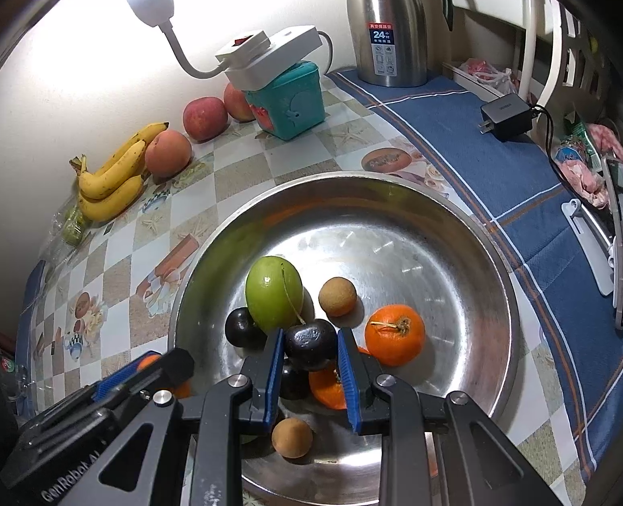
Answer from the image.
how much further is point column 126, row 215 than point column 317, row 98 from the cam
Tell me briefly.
Something like 41 mm.
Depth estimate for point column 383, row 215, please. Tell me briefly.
Point column 383, row 215 sits about 190 mm away.
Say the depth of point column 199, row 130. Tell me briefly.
316 mm.
